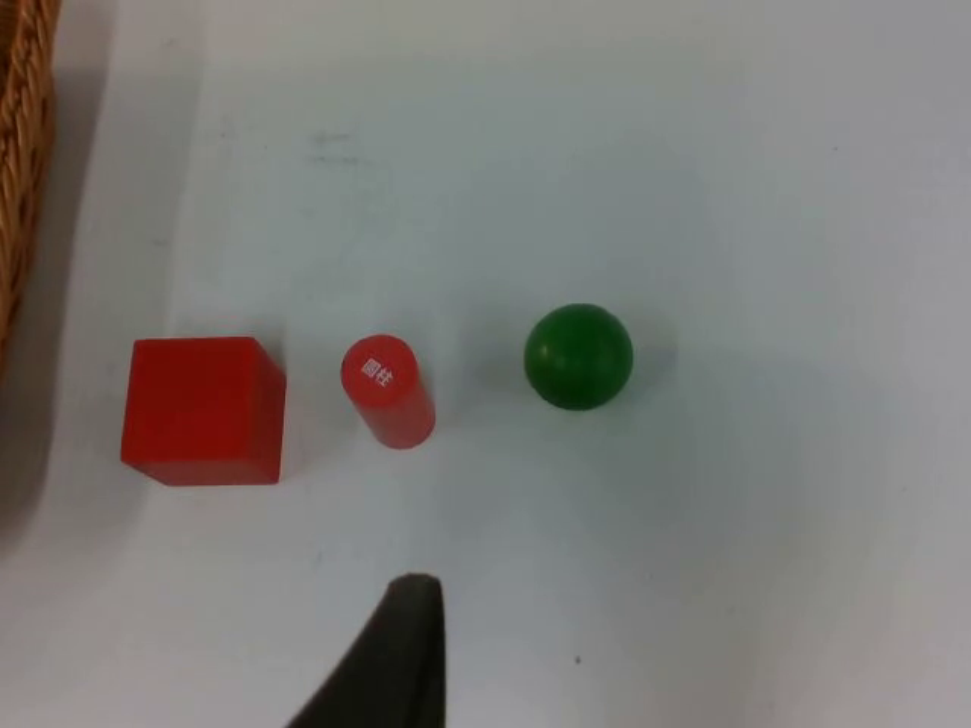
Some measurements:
Query: In a per-half count of items, which half's total, right or left, does the red cube near (204, 413) add to?
Result: left
Query: Scanning the photo from left to right, which object comes up first: the red cube near (204, 413) or the red cylinder near (380, 370)?
Result: the red cube
